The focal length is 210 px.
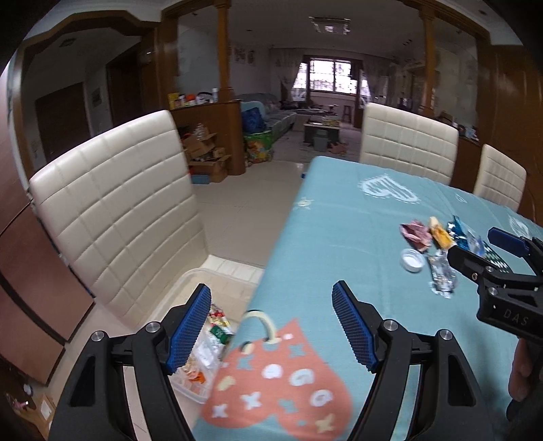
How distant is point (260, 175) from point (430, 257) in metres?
2.157

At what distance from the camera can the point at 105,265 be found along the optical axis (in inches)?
12.69

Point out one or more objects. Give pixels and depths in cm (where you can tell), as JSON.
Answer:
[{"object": "cream quilted chair", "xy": [115, 217], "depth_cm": 34.4}, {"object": "clear plastic bin", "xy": [200, 281]}]

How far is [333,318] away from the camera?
0.211 m

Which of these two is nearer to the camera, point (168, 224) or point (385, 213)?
point (385, 213)

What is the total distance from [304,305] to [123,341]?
0.196 metres

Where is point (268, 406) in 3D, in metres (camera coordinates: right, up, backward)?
(-0.003, -0.157, -0.137)

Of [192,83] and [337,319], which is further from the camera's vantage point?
[192,83]

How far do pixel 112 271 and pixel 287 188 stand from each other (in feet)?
6.019

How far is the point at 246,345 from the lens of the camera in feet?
0.621

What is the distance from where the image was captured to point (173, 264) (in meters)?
0.543

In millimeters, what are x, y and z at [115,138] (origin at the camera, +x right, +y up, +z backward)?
(-329, 193, -317)

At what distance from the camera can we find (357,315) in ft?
0.268

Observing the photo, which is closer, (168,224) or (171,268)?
(168,224)

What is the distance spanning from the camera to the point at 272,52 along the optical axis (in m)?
4.094

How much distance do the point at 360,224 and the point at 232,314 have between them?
1.222 feet

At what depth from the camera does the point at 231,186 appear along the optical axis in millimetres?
2085

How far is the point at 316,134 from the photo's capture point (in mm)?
2887
